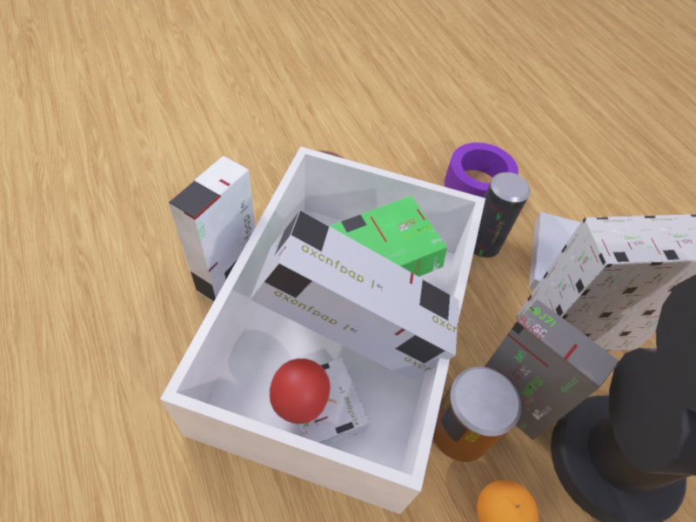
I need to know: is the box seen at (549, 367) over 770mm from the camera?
no
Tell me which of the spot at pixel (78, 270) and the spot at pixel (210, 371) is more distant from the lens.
spot at pixel (78, 270)
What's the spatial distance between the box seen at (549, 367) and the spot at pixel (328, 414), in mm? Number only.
246
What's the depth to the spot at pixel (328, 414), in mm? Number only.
589
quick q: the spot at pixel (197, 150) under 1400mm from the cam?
yes
